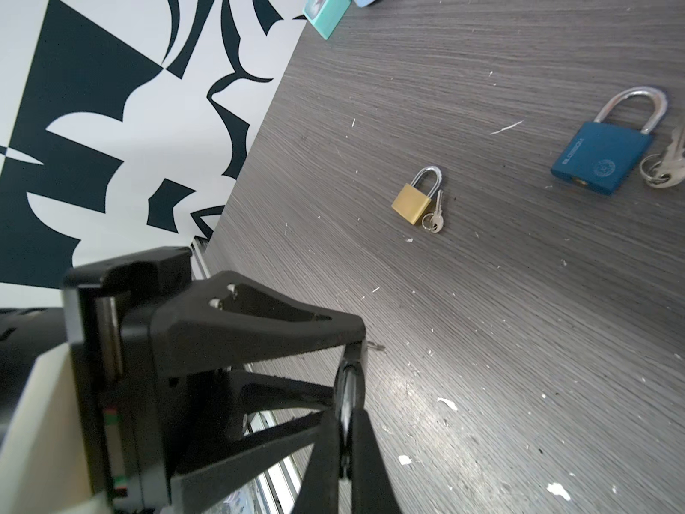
What's the distance to the point at (x=452, y=87) from the camera position? Answer: 0.281m.
Which is the more distant of the point at (x=388, y=481) and the small key at (x=435, y=219)? Answer: The small key at (x=435, y=219).
Camera-to-point at (x=619, y=218) range? Answer: 0.179m.
From the camera, how far is the point at (x=35, y=374)? Answer: 0.086m.
Can you tell how far the point at (x=498, y=364) is from the camera? Answer: 0.206m.
Need to know the nearer one: the point at (x=223, y=39) or the point at (x=571, y=400). Answer: The point at (x=571, y=400).
